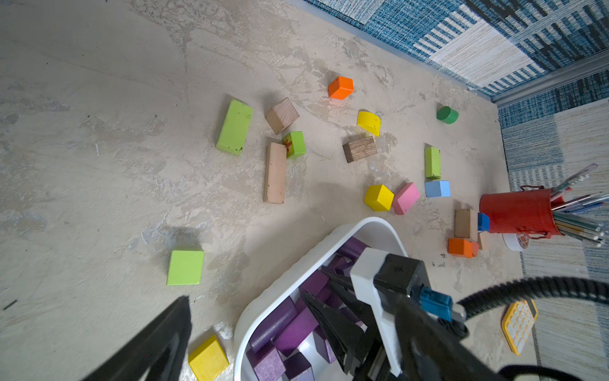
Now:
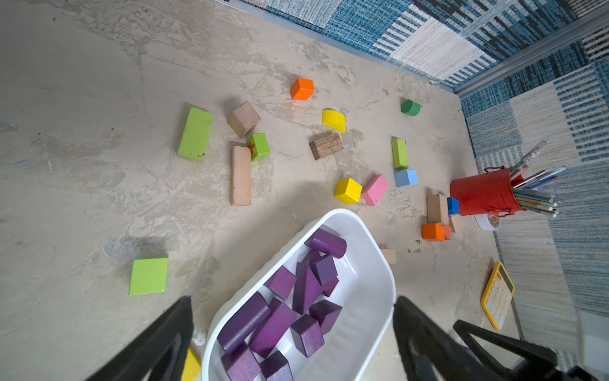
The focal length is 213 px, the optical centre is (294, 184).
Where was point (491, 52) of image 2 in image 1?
[540, 62]
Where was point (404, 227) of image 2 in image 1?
[430, 239]
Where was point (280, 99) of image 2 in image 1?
[317, 97]
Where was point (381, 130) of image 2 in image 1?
[415, 136]
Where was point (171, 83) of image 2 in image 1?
[213, 73]
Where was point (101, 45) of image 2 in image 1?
[149, 29]
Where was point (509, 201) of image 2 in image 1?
[547, 223]
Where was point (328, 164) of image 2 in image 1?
[360, 168]
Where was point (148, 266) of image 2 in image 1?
[186, 257]
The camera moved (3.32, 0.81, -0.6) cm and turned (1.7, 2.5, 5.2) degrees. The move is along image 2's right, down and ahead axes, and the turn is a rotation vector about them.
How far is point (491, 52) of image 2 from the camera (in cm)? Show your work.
Match in image 1: (540, 62)
Lens distortion: small, but non-square pixels can throw off triangulation
Depth by eye: about 57.3 cm
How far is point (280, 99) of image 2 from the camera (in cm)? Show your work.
Match in image 1: (317, 97)
Lens distortion: small
Corrected for the turn = (317, 97) rotated by (-1.7, -2.5, -5.2) degrees = (300, 103)
Disparity in x = 300 - 280 = 20 px
Pixels from centre = 300 - 294 = 6 px
Depth = (focal length * move right - pixels from centre * move ahead) / disparity = (213 * 3.32 - 6 * (-0.6)) / 20 = (707.16 - (-3.6)) / 20 = 710.76 / 20 = 35.5 cm
